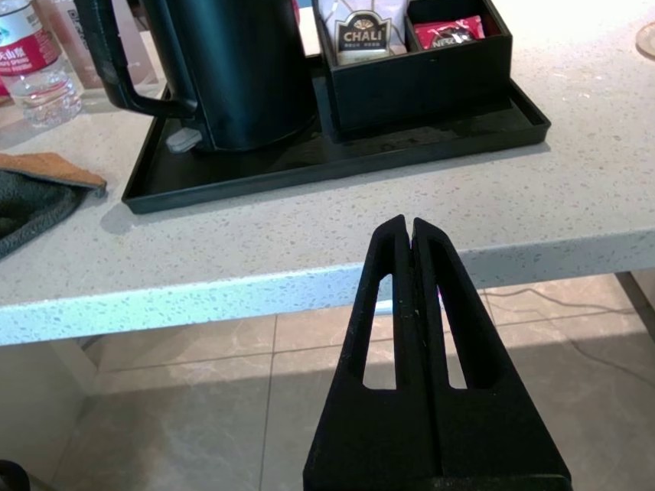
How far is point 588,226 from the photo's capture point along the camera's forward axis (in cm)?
34.0

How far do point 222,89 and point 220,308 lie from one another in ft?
0.65

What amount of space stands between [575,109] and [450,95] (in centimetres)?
11.8

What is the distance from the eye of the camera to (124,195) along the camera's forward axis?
43.1 centimetres

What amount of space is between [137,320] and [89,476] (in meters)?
1.06

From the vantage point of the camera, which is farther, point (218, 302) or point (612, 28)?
point (612, 28)

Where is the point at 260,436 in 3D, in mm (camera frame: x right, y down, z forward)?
(-162, 468, 1211)

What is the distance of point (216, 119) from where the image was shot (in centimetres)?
46.4

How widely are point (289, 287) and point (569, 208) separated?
8.49 inches

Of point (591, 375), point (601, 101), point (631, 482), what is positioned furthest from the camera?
point (591, 375)

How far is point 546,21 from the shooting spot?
0.62 metres

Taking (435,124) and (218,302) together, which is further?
(435,124)

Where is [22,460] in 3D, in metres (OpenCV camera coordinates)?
(-0.684, 0.486, 1.149)

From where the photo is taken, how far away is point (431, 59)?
449 mm

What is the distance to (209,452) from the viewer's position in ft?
3.96

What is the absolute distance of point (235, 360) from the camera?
4.538ft

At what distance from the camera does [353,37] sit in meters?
0.48
